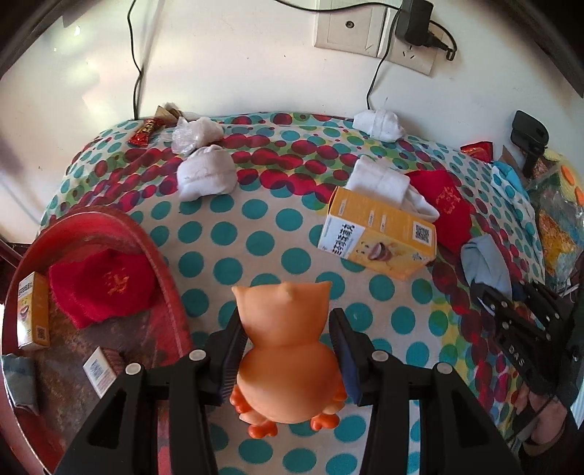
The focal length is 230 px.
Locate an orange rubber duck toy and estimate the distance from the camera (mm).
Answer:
(285, 347), 90 mm

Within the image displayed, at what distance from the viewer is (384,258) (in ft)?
0.534

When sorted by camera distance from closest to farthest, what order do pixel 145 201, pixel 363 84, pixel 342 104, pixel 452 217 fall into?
pixel 452 217 → pixel 145 201 → pixel 363 84 → pixel 342 104

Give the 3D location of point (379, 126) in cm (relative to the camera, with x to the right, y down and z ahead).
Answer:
(12.4, -17.2, 25.3)

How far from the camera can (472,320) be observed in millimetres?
162

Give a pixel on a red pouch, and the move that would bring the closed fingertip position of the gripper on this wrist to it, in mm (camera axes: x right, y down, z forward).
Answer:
(104, 285), offset (-143, -9, -1)

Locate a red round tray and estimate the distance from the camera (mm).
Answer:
(161, 263), 139 mm

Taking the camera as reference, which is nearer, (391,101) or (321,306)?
(321,306)

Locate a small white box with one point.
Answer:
(97, 371)

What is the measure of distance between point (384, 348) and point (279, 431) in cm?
10.2

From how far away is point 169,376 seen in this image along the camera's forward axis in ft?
0.215

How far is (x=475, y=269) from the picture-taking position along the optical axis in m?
0.164

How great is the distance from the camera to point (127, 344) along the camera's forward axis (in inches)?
5.60

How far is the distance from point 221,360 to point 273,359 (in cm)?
2.4

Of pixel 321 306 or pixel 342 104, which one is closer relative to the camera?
pixel 321 306

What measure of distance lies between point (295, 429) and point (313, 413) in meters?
0.067

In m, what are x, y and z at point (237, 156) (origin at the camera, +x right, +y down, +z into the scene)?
(-0.062, -0.116, 0.246)

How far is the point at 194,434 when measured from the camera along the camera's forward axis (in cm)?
4.0

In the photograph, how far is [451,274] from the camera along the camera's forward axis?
0.607 feet

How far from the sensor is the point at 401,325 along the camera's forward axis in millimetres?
163

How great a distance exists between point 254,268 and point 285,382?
111 millimetres

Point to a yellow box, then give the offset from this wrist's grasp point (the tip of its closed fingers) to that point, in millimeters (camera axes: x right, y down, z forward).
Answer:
(380,234), offset (62, -47, 12)
